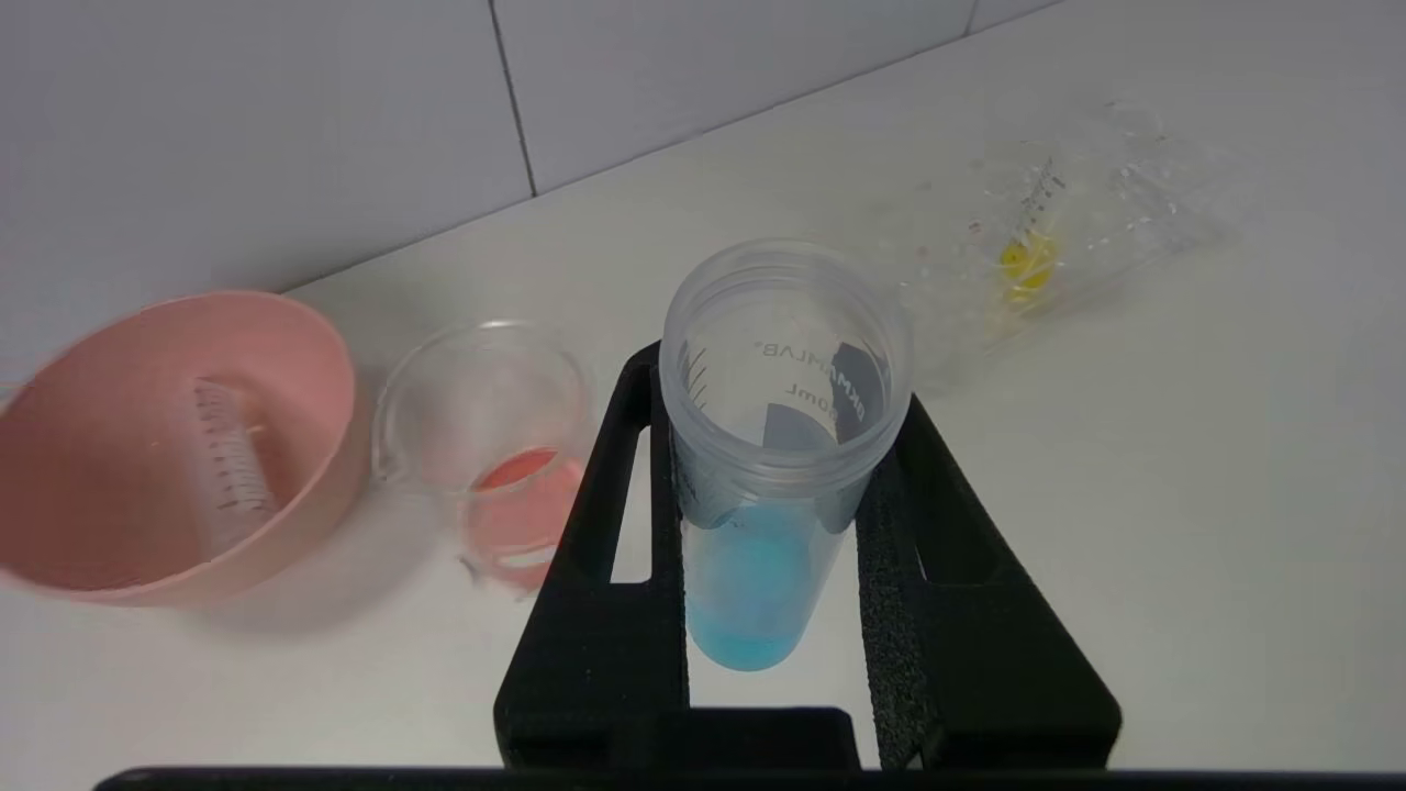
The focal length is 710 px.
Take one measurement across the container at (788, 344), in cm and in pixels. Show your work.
Real size ≈ 2.9 cm
Edges: (674, 454), (883, 454)
Size in the image = 883 - 674 = 209 px
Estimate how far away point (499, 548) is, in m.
0.319
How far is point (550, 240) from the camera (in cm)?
46.4
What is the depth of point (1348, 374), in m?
0.407
